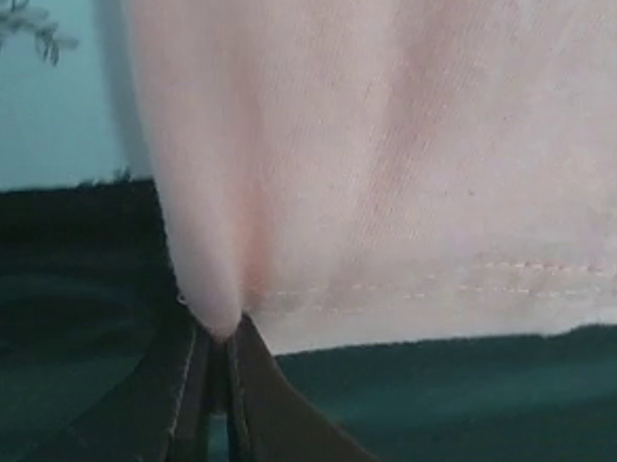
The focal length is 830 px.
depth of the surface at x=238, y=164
11.9 centimeters
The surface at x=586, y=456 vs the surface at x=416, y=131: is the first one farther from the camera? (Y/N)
Y
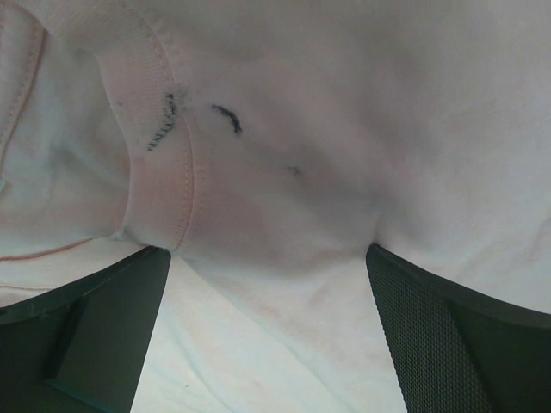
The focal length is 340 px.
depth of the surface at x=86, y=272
15.3 centimeters
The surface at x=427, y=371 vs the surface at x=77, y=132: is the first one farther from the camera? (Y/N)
N
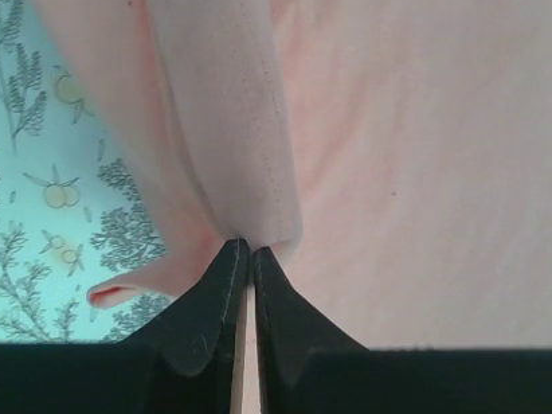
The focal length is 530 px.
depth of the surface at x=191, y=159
17.2 centimeters
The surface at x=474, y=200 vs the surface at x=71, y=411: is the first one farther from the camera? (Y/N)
Y
